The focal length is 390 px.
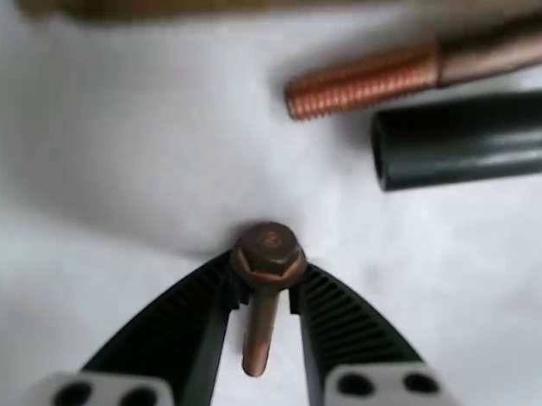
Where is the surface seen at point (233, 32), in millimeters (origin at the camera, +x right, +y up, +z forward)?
(-8, 37, 85)

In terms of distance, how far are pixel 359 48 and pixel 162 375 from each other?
82 mm

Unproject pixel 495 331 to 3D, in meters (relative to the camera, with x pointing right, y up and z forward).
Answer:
(0.082, -0.047, 0.142)

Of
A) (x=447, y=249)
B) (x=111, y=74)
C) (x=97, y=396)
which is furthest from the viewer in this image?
(x=447, y=249)

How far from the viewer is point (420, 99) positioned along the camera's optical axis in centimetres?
9.6

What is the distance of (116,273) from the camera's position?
0.424ft

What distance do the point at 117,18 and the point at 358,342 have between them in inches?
3.54

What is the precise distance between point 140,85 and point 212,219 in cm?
4.2

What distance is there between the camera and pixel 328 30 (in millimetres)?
85

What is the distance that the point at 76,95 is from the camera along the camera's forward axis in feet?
0.310

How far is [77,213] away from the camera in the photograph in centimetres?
11.5

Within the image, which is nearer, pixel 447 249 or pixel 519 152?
pixel 519 152

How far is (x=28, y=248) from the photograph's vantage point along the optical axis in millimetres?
123

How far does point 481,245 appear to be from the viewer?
119 millimetres

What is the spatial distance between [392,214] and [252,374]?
0.266 feet

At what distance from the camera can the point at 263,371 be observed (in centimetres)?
14.8

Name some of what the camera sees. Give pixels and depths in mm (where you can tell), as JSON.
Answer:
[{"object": "threaded copper bolt", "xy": [364, 83], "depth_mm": 82}, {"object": "black tubular sleeve", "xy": [459, 138], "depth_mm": 81}, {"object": "brown cardboard box", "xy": [210, 6]}, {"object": "hex-head bolt", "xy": [268, 253], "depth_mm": 108}]

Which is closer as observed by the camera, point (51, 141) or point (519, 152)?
point (519, 152)
